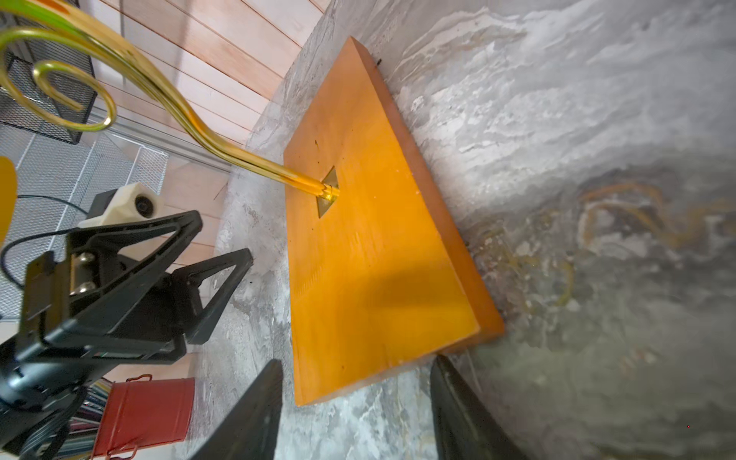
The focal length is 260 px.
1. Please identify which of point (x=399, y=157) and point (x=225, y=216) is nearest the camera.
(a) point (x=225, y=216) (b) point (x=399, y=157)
(b)
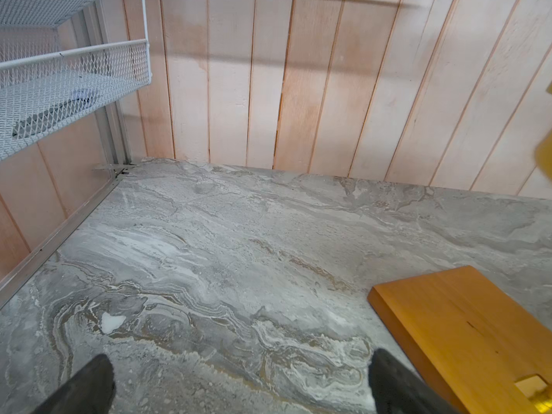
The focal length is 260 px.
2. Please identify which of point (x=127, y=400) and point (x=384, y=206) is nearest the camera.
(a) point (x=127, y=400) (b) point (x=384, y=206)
(a)
